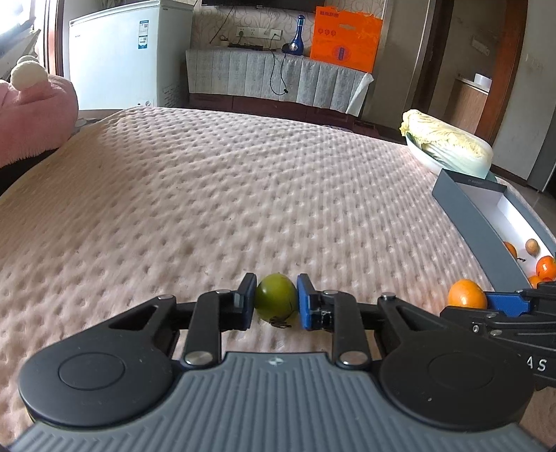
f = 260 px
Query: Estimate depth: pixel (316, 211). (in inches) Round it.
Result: 10 in or so.
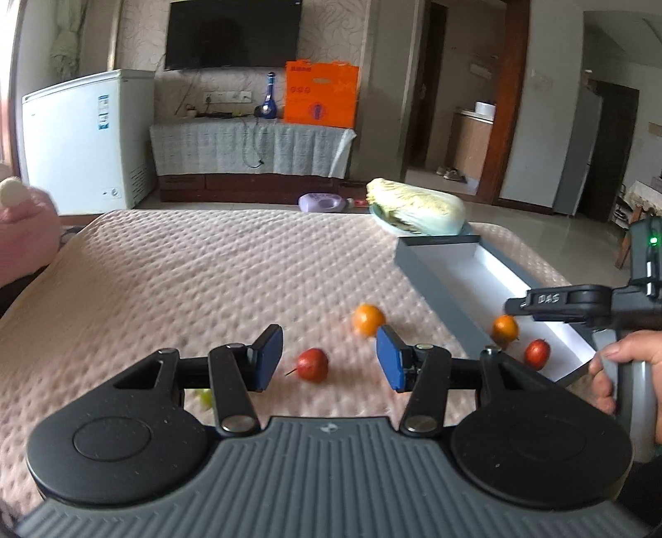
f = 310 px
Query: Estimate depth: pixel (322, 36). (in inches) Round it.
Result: 68 in or so.
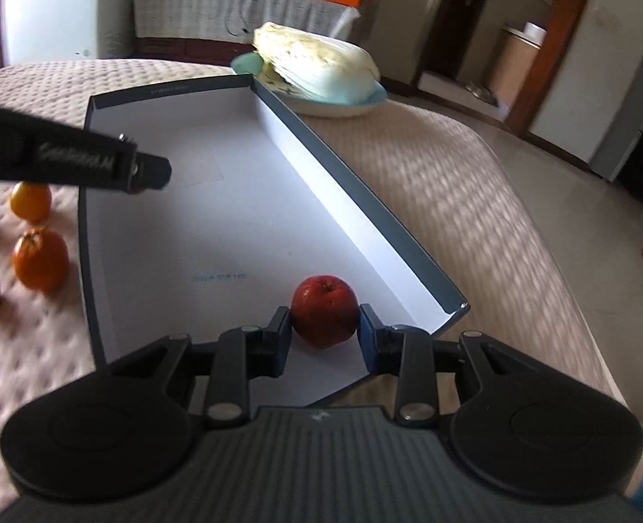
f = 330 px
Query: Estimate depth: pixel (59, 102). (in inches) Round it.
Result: 11 in or so.
